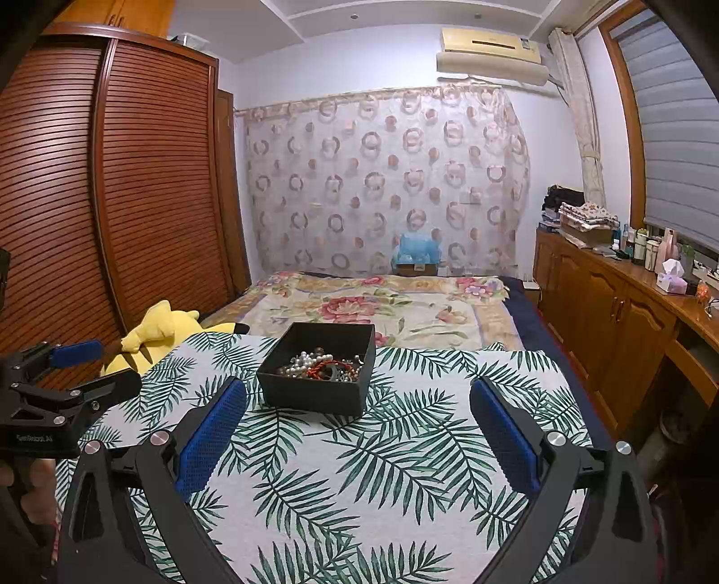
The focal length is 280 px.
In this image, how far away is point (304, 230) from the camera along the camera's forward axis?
2.246 metres

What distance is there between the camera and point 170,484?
0.152ft

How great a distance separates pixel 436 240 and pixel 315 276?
40.61 inches

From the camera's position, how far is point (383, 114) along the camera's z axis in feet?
5.775

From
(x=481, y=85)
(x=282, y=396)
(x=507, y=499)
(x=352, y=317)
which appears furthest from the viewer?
(x=481, y=85)

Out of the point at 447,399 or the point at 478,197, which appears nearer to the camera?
the point at 447,399

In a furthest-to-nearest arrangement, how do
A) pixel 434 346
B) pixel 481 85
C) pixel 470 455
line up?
pixel 481 85
pixel 434 346
pixel 470 455

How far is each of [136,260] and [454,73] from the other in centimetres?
237.4

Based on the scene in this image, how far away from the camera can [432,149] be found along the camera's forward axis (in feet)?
5.929

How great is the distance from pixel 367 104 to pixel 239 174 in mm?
1266

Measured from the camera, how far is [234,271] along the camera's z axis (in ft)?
4.874

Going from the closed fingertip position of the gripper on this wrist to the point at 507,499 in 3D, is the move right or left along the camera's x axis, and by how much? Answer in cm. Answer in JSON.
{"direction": "right", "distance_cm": 14.1}

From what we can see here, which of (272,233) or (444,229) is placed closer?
(444,229)

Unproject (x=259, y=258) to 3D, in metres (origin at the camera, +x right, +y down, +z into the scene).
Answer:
(-0.914, -0.414, 2.448)

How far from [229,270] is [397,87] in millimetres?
1809

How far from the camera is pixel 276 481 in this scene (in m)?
0.233

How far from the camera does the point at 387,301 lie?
1309mm

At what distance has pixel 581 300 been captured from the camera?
1230 millimetres

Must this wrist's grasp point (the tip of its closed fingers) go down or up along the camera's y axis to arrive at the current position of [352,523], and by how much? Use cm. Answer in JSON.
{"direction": "down", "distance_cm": 16.0}

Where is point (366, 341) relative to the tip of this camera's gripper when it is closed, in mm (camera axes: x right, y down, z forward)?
(12, 20, 276)

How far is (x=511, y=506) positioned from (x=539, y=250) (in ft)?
7.147

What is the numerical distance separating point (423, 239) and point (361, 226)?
0.500 m

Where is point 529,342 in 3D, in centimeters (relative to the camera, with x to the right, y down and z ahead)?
(63.8, 14.8, 88.2)

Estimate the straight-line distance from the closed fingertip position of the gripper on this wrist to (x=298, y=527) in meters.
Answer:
0.184

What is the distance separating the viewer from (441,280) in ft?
4.856

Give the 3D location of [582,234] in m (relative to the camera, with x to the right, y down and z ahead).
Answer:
(1.335, -0.407, 1.212)

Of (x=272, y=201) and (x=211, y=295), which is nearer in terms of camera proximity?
(x=211, y=295)
